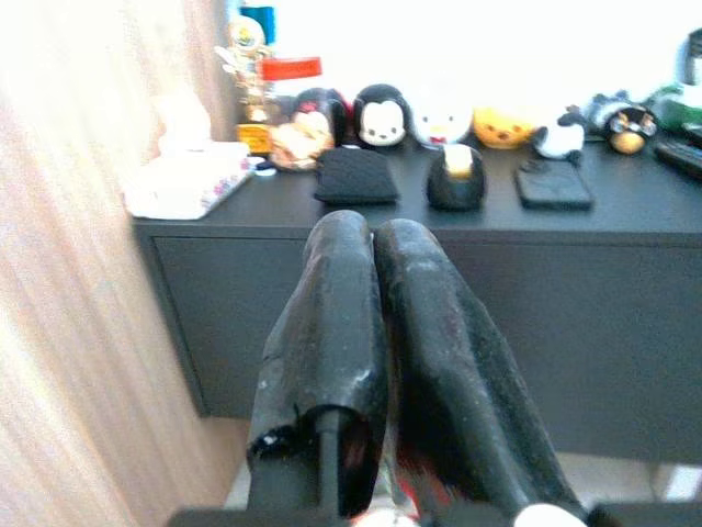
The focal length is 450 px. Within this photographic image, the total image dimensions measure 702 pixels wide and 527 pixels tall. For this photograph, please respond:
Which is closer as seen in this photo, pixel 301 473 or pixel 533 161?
pixel 301 473

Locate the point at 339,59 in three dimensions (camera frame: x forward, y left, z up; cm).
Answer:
(81.8, 1.9, 36.1)

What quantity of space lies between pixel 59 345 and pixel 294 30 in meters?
0.643

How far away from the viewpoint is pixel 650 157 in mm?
641

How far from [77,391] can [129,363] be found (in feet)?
0.265

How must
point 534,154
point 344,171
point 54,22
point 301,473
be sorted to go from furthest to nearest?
point 534,154 → point 344,171 → point 54,22 → point 301,473

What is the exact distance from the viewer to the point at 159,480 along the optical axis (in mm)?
627

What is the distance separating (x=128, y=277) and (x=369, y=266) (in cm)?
56.8

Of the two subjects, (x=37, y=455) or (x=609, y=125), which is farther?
(x=609, y=125)

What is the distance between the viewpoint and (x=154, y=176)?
538 millimetres

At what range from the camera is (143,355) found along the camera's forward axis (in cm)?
59.0

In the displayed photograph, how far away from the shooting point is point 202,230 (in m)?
0.543

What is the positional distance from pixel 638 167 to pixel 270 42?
0.620 metres

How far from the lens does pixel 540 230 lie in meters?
0.470

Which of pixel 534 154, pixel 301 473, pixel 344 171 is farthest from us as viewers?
pixel 534 154

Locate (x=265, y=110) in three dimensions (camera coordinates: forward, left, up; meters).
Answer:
(0.691, 0.131, 0.226)

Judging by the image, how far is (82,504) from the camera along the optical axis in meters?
0.508

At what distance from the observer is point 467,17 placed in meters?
0.749

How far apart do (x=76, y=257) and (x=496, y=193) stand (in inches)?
19.49

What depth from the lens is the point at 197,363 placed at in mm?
657

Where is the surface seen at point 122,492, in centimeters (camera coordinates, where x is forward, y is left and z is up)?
(56.1, 28.9, -30.1)

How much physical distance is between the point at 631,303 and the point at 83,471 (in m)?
0.648

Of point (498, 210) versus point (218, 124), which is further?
point (218, 124)
